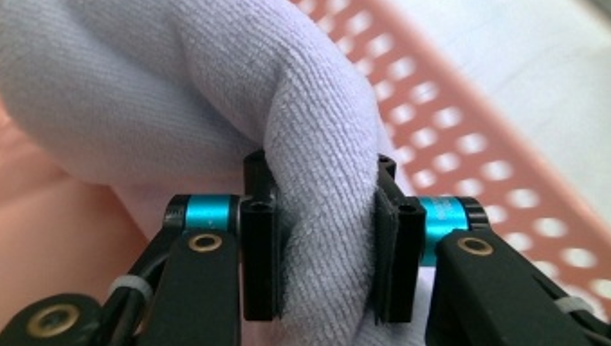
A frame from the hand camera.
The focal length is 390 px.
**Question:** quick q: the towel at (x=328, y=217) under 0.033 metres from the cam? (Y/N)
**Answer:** N

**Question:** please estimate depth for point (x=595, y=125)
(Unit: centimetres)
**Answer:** 38.7 centimetres

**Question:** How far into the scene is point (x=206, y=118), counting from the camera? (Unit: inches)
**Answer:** 3.9 inches

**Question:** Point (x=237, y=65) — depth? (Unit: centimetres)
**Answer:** 8.5 centimetres

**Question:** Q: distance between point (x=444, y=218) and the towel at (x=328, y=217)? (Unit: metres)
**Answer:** 0.025 metres

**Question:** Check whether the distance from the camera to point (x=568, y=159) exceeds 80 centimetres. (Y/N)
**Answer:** N

